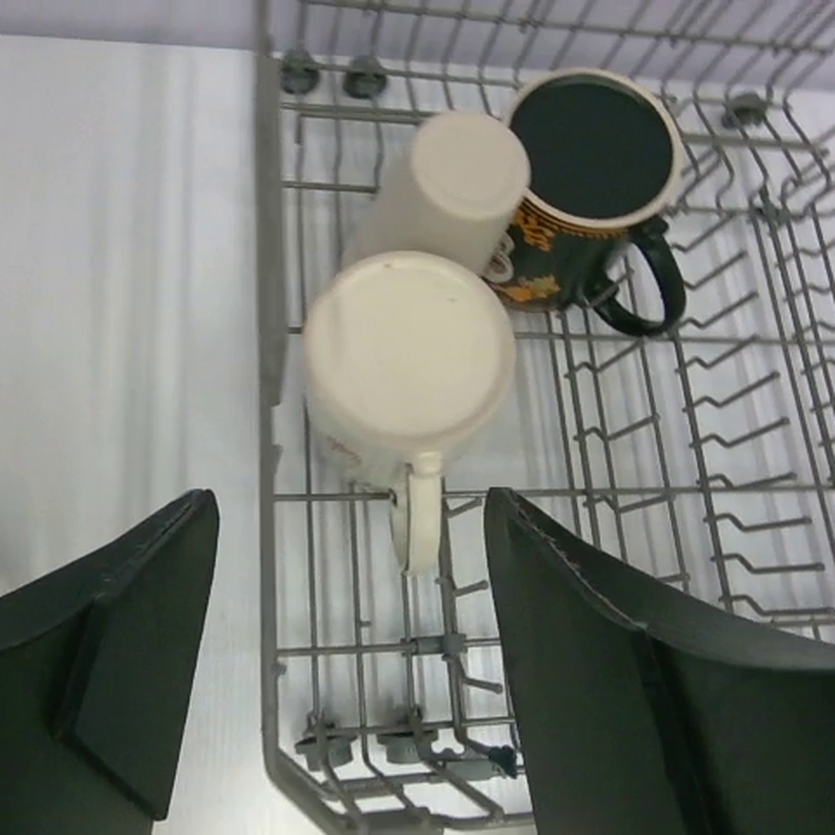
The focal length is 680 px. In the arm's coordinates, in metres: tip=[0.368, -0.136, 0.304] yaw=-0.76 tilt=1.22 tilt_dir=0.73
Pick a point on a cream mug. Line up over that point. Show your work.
Cream mug: at (409, 355)
Where the gripper would land: (268, 601)
Error right in the picture ≈ 0.054 m
Error up in the picture ≈ 0.103 m
Picture right, in the arm's axes = (cos(yaw), sin(yaw)) = (cos(-0.76), sin(-0.76)) = (0.725, -0.689)
Picture up, in the arm's axes = (-sin(yaw), cos(yaw)) = (0.689, 0.725)
Move = error right × picture right + error up × picture up = 0.054 × (0.725, -0.689) + 0.103 × (0.689, 0.725) = (0.110, 0.037) m
Target = tip + move = (0.368, -0.136) + (0.110, 0.037) = (0.478, -0.099) m
Distance to move = √(0.110² + 0.037²) = 0.116 m
Lined up before moving (within 0.02 m)? 0.116 ≥ 0.02, so no
